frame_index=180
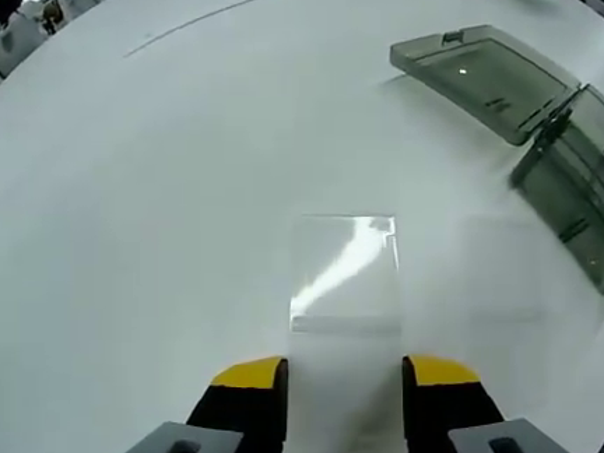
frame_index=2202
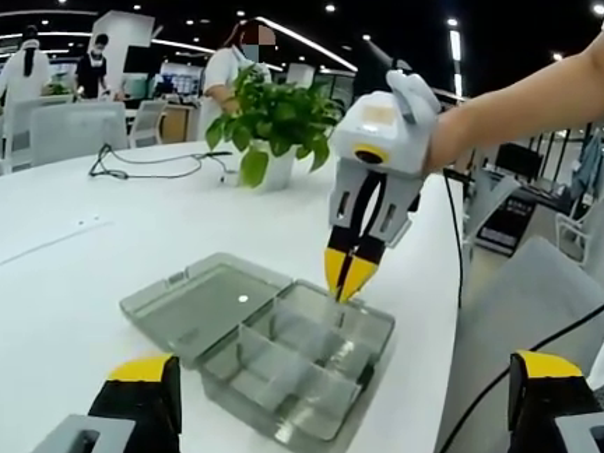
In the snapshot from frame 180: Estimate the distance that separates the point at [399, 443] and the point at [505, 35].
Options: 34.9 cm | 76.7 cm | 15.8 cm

34.9 cm

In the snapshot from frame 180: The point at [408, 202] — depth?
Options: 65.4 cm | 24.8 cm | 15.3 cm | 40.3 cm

15.3 cm

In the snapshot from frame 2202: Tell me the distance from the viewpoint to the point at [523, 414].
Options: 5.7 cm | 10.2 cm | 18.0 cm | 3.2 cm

5.7 cm

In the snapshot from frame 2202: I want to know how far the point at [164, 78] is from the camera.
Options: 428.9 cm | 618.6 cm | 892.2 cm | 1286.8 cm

428.9 cm

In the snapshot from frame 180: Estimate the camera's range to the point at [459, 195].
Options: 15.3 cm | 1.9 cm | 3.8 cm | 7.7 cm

15.3 cm

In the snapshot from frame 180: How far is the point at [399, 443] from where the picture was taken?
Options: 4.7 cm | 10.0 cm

10.0 cm

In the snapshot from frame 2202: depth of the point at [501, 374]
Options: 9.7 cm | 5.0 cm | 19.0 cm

19.0 cm

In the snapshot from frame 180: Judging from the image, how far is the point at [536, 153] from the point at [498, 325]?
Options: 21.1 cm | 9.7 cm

9.7 cm

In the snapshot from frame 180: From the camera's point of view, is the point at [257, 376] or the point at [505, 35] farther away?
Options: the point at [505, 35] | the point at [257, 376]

the point at [505, 35]

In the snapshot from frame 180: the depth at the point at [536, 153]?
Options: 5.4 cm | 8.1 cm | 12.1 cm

12.1 cm

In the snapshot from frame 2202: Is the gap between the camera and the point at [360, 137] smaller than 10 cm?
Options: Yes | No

No

